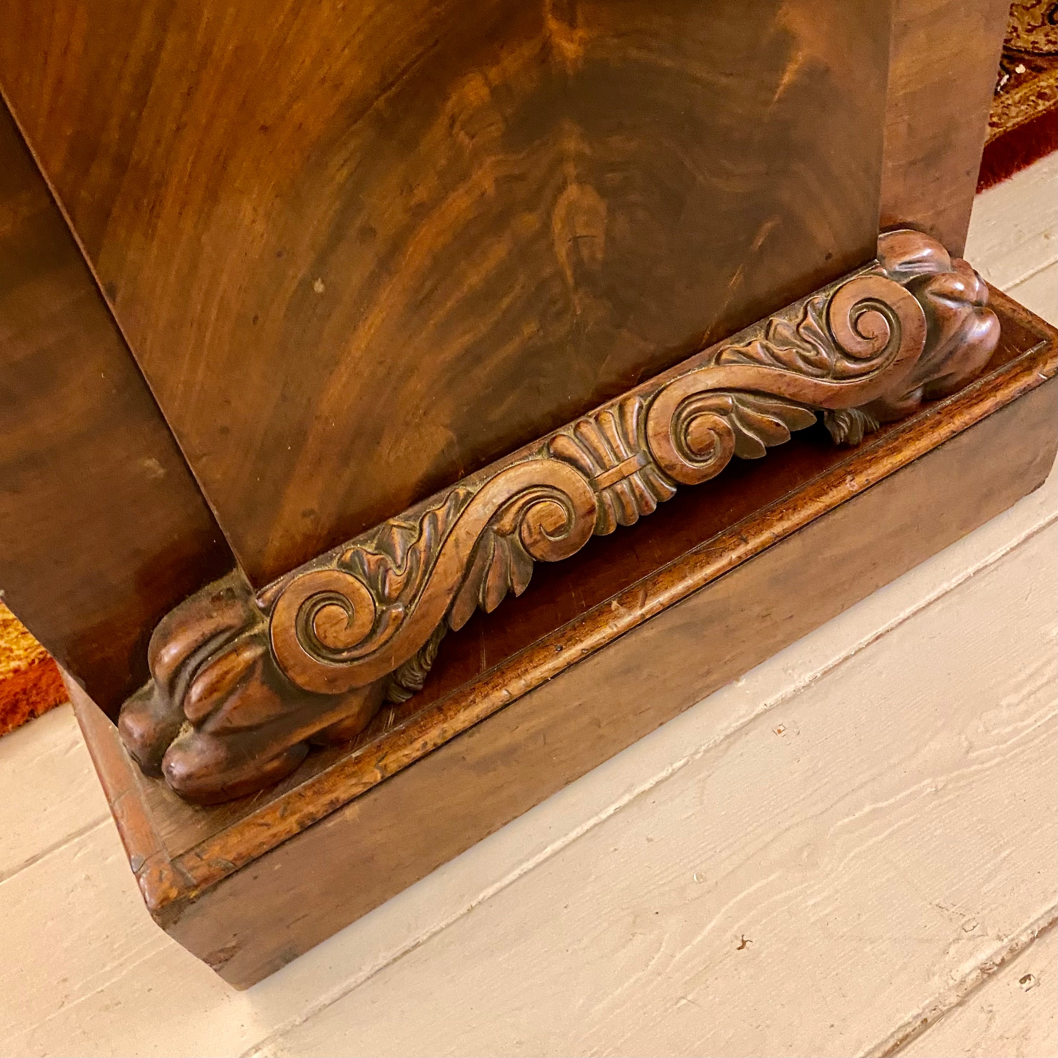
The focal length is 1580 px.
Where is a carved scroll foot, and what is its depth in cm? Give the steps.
Pixel: (526, 517)
Edges: (132, 746), (976, 276)
Apparent size = √((976 − 132)² + (746 − 276)²) = 966 px
Real size ≈ 46.0 cm
Distance = focal length × real size / apparent size = 1580 × 46.0 / 966 = 75.2 cm
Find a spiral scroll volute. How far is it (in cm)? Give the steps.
Pixel: (874, 333)
Edges: (859, 402), (885, 276)
Apparent size = √((885 − 859)² + (402 − 276)²) = 129 px
Real size ≈ 6.4 cm
Distance = focal length × real size / apparent size = 1580 × 6.4 / 129 = 78.4 cm
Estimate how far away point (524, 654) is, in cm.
77.3
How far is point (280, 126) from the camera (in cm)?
61.3
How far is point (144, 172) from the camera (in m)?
0.600
